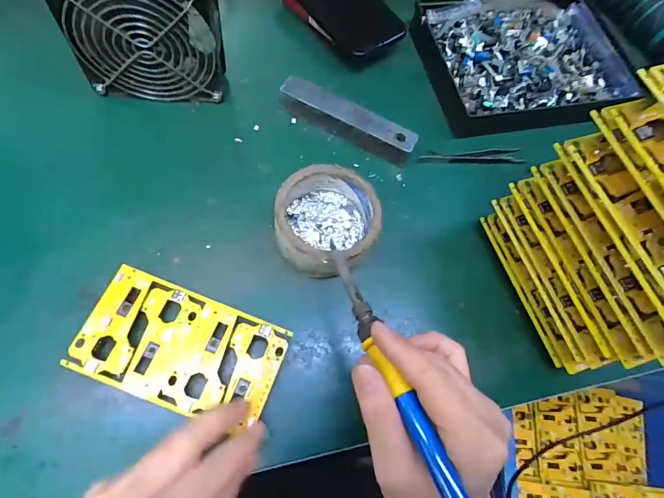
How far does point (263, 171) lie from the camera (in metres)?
0.365

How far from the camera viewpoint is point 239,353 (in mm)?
284

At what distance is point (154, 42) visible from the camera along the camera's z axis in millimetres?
318

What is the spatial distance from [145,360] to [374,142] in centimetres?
28.5

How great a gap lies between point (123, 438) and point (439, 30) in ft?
1.601

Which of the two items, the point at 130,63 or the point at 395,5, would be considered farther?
the point at 395,5

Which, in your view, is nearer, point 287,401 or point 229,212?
point 287,401

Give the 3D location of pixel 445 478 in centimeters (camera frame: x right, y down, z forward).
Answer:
(6.0, 12.1, 20.6)

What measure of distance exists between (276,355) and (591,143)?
10.00 inches

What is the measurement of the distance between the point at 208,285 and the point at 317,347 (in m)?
0.101

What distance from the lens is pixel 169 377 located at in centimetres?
27.0

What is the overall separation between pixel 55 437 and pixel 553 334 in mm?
376

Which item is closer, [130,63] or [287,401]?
[287,401]

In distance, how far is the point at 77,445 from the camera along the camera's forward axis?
0.261 m

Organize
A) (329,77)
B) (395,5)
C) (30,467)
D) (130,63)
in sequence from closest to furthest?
1. (30,467)
2. (130,63)
3. (329,77)
4. (395,5)

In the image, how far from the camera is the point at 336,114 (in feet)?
1.227

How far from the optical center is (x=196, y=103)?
1.249 feet

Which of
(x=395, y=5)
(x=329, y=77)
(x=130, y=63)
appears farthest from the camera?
(x=395, y=5)

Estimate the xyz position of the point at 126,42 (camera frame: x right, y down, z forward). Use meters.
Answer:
(-0.168, -0.168, 0.317)

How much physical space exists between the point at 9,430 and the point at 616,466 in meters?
0.819

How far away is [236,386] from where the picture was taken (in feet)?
0.904

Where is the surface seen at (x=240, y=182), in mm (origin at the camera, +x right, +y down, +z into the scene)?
(-84, -61, 358)

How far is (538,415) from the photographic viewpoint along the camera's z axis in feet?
2.124
